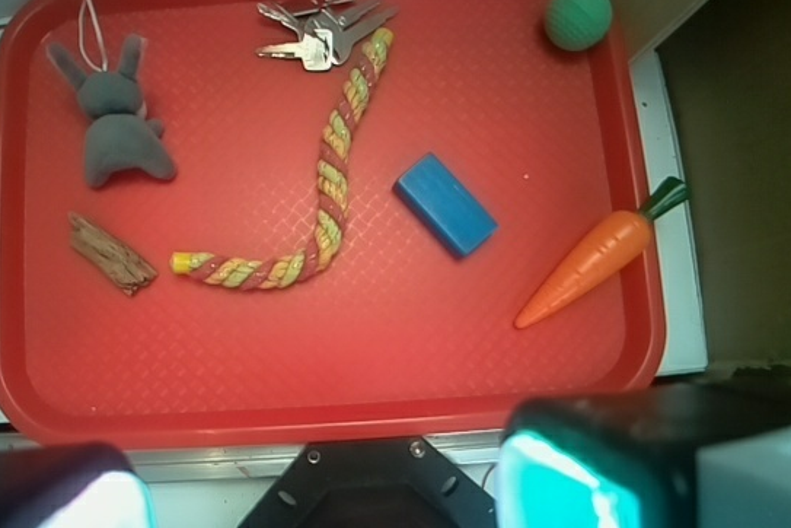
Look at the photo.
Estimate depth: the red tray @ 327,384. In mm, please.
314mm
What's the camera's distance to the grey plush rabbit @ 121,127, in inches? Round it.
12in
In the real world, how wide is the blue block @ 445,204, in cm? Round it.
4cm
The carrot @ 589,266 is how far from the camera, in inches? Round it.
12in
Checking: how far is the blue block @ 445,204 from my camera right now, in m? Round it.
0.31m
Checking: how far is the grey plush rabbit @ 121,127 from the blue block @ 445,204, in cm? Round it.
22cm
